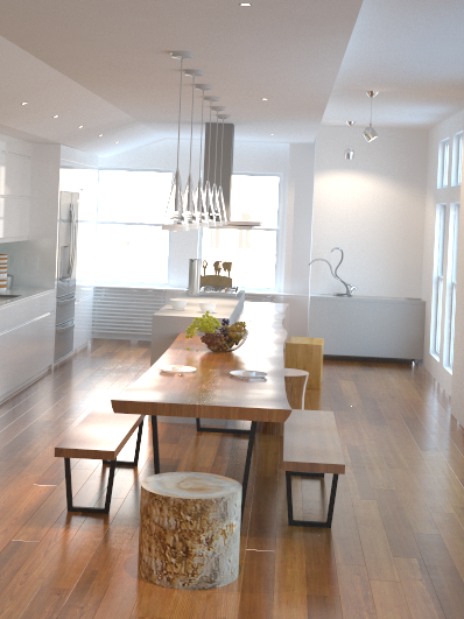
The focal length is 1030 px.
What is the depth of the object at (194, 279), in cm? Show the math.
Endpoints: (195, 258), (193, 295)
Physical size ≈ 36.1 cm
Apparent size = √((195 − 193)² + (295 − 258)²) = 37 px
Depth = focal length × physical size / apparent size = 1030 × 36.1 / 37 = 1004.9 cm
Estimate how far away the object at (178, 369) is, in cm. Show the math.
Endpoints: (160, 368), (196, 370)
Physical size ≈ 21.3 cm
Apparent size = √((196 − 160)² + (370 − 368)²) = 36 px
Depth = focal length × physical size / apparent size = 1030 × 21.3 / 36 = 609.4 cm
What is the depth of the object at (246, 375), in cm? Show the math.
Endpoints: (230, 374), (267, 375)
Physical size ≈ 21.5 cm
Apparent size = √((267 − 230)² + (375 − 374)²) = 37 px
Depth = focal length × physical size / apparent size = 1030 × 21.5 / 37 = 598.5 cm
